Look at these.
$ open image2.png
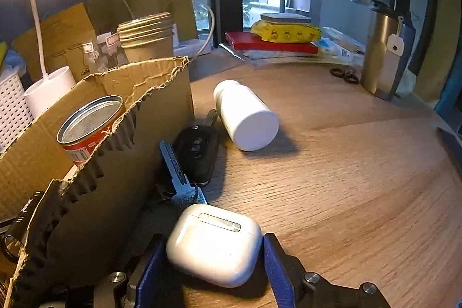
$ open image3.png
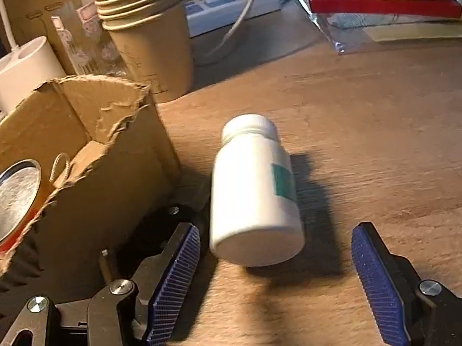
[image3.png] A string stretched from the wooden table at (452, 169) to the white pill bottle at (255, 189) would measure 12.9 cm.
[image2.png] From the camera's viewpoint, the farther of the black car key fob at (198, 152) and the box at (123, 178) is the black car key fob.
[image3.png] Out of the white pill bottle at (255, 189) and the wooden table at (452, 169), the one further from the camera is the wooden table.
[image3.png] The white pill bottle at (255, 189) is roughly 4.0 cm across.
